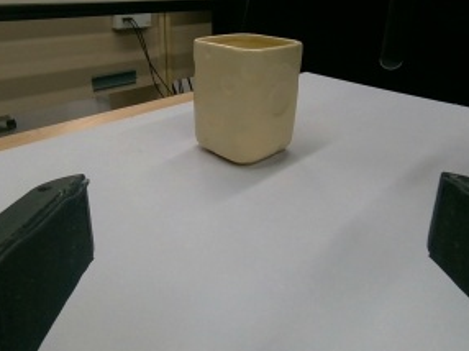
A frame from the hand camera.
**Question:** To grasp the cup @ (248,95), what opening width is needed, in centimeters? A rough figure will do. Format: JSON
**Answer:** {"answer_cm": 10}

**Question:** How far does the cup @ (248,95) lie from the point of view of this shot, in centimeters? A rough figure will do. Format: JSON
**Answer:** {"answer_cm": 31}

